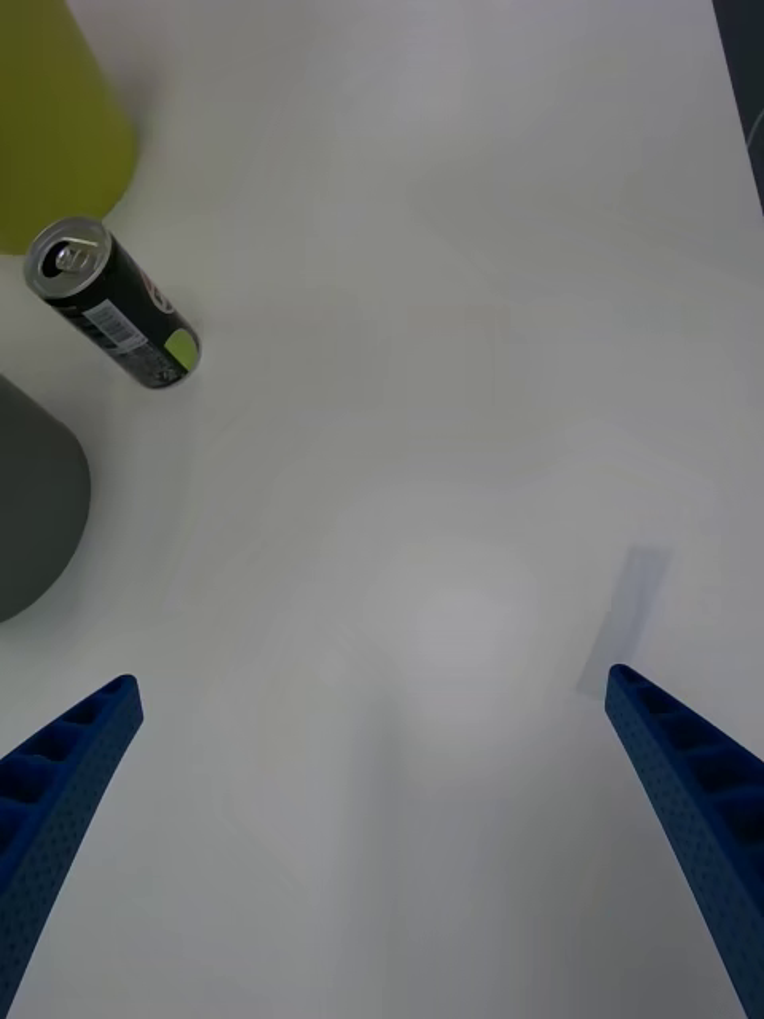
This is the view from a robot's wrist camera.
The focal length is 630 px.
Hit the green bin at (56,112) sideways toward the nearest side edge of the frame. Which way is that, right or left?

Left

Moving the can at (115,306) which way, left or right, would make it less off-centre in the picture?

Right

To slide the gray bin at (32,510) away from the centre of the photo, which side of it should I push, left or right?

Right

